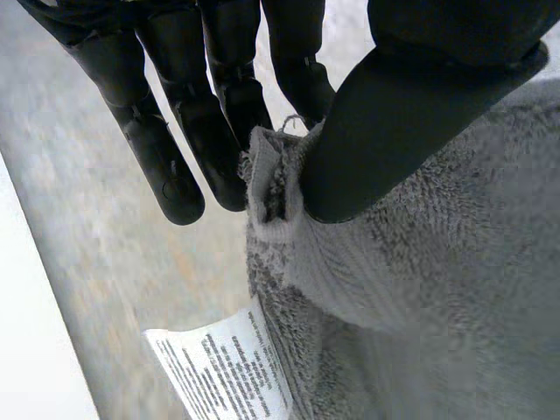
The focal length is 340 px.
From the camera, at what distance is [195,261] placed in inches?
23.69

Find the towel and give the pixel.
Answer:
(420, 289)

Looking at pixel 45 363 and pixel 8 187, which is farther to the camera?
pixel 8 187

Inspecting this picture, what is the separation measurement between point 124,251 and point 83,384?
0.220 m

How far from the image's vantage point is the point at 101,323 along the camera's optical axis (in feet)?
1.912

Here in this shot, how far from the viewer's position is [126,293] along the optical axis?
0.595m

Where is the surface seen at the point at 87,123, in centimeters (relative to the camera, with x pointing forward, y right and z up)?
(70.3, -40.0, 18.4)

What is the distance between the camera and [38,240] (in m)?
0.637

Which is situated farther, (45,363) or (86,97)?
(86,97)

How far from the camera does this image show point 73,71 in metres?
0.746

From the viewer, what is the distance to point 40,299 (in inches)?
22.86

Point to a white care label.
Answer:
(227,367)

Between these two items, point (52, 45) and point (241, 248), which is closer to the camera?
point (241, 248)

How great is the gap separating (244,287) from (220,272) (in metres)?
0.049

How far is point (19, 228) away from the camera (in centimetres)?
62.9

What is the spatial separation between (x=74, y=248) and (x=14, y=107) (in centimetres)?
36.5

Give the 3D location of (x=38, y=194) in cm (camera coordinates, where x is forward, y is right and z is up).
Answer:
(66.5, -47.3, 3.6)

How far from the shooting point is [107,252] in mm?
619
